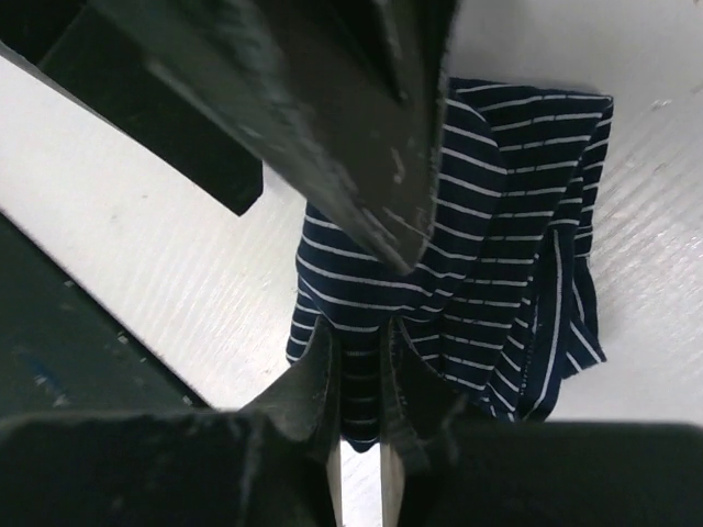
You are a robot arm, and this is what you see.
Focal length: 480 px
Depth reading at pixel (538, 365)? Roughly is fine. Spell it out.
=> fifteen centimetres
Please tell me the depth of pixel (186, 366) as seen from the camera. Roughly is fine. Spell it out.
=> twenty-two centimetres
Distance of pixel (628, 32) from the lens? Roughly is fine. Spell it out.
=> thirteen centimetres
